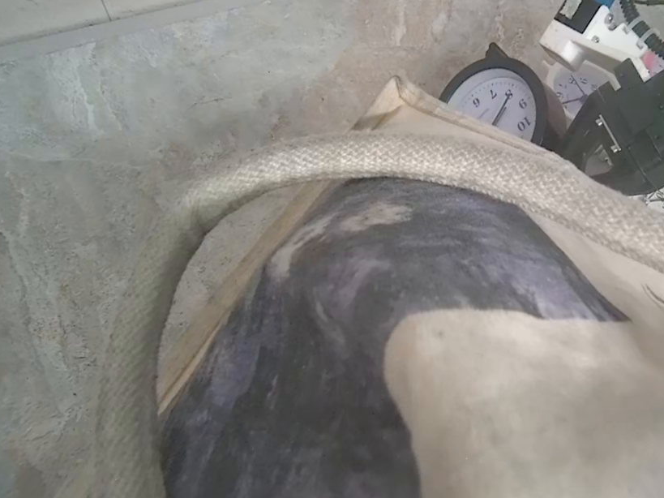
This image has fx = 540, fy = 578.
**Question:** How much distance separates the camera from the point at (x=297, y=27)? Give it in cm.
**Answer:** 54.1 centimetres

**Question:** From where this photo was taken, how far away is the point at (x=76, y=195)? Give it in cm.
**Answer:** 47.5 centimetres

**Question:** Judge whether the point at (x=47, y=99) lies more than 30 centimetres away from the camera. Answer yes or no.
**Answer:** yes

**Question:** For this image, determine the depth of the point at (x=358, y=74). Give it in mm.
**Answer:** 520 millimetres

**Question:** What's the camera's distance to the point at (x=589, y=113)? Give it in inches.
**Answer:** 12.8 inches

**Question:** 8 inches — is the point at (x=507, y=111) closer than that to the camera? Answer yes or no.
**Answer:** no

